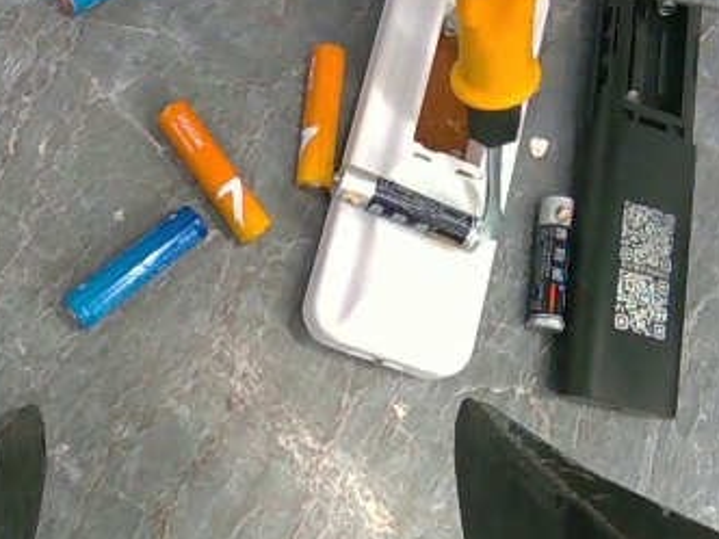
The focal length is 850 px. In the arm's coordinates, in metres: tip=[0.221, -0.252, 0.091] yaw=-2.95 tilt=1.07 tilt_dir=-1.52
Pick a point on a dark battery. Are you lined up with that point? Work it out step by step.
Dark battery: at (546, 297)
Spot straight below the gripper: (174, 448)
Offset right in the picture ~ 0.110 m
Offset up in the picture ~ 0.044 m
Picture right, in the arm's axes = (cos(yaw), sin(yaw)) = (cos(-2.95), sin(-2.95)) = (-0.982, -0.190)
Picture up, in the arm's axes = (-sin(yaw), cos(yaw)) = (0.190, -0.982)
Move = offset right * picture right + offset up * picture up = 0.110 * (-0.982, -0.190) + 0.044 * (0.190, -0.982) = (-0.100, -0.064) m
Goal = tip + move = (0.221, -0.252) + (-0.100, -0.064) = (0.121, -0.316) m
Length of the move = sqrt((-0.100)**2 + (-0.064)**2) = 0.119 m
Lined up (within 0.02 m)? 0.119 >= 0.02, so no
